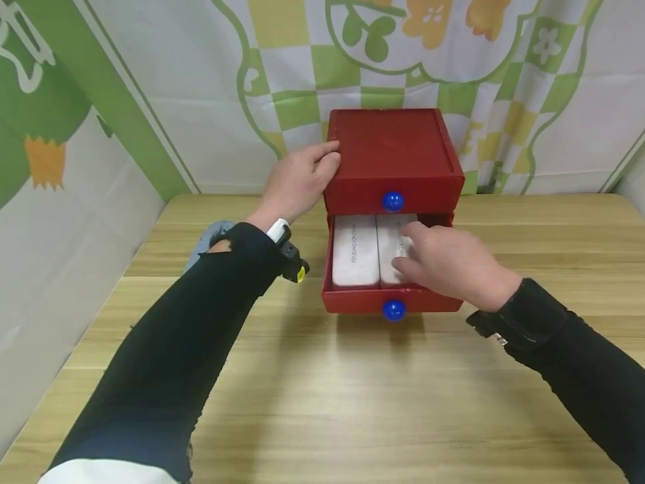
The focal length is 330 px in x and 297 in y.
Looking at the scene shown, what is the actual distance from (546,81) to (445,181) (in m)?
0.29

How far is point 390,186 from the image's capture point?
42.8 cm

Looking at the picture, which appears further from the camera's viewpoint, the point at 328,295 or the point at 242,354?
the point at 242,354

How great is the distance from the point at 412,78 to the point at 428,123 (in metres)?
0.09

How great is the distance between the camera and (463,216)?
0.63 metres

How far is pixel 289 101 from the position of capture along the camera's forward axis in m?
0.55

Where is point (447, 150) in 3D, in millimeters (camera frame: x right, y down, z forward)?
(176, -144, 445)

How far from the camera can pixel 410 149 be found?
455 mm

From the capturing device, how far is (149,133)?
64.6cm

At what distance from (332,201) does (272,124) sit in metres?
0.22

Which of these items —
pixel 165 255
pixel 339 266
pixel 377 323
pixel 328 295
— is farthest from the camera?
pixel 165 255

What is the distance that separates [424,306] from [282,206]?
1.002 feet

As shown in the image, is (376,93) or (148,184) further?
(148,184)

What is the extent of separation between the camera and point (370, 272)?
17.85 inches

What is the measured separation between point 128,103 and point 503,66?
0.60m

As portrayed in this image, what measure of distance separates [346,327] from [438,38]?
50.3 cm

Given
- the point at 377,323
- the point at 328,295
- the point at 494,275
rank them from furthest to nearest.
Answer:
the point at 377,323 > the point at 328,295 > the point at 494,275

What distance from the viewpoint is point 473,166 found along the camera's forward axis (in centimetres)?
64.3

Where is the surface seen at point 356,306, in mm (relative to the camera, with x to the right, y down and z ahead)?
(44, 93, 424)

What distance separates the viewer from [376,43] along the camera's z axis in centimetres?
47.0

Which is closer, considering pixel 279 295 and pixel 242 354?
pixel 242 354

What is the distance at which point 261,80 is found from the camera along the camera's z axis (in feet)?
1.69

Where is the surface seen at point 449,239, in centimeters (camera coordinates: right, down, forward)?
(13.8, -0.4, 34.4)
